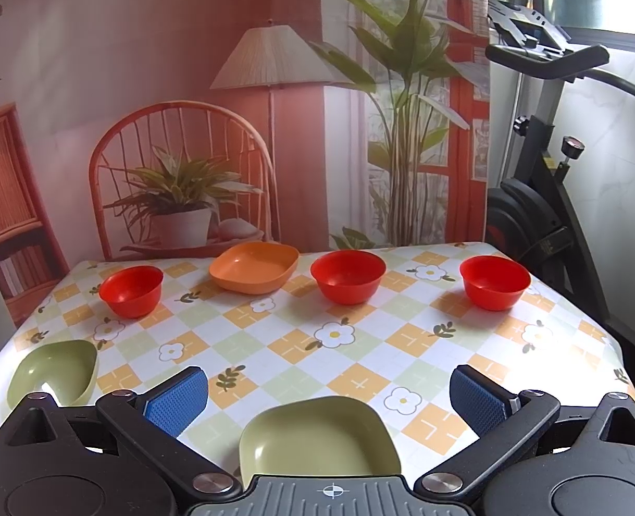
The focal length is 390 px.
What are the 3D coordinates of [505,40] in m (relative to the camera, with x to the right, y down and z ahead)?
(0.424, -0.506, 0.719)

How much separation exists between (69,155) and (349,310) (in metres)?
0.666

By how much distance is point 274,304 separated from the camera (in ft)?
2.044

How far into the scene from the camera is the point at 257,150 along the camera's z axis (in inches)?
31.31

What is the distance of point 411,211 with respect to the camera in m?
0.903

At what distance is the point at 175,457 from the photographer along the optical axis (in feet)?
0.205

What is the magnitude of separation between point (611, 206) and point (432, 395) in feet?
2.904

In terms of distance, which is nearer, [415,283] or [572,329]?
[572,329]

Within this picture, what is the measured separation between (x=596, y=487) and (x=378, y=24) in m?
0.845

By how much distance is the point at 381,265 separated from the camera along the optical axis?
2.023 ft

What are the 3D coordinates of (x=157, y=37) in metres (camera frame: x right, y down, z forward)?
(-0.315, -0.433, 0.629)

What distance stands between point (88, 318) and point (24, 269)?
38.7 centimetres

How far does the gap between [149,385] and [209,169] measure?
49.1 cm

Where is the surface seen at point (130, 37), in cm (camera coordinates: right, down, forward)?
(-37.0, -43.8, 61.5)

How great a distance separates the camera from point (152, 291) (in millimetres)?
582

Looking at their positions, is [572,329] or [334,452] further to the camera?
[572,329]

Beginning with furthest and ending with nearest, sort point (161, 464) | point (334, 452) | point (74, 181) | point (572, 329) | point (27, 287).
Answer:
1. point (27, 287)
2. point (74, 181)
3. point (572, 329)
4. point (334, 452)
5. point (161, 464)

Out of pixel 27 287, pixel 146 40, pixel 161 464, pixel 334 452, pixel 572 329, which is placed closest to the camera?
pixel 161 464

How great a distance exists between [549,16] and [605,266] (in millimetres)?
920

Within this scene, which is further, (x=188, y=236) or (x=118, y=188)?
(x=188, y=236)

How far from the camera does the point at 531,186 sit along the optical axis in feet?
2.831

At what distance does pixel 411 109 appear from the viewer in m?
0.797

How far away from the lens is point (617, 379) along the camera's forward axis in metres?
0.403
